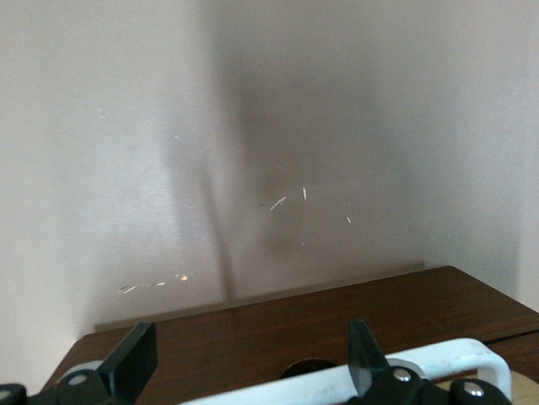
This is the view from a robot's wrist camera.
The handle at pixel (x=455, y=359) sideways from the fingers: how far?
100 mm right
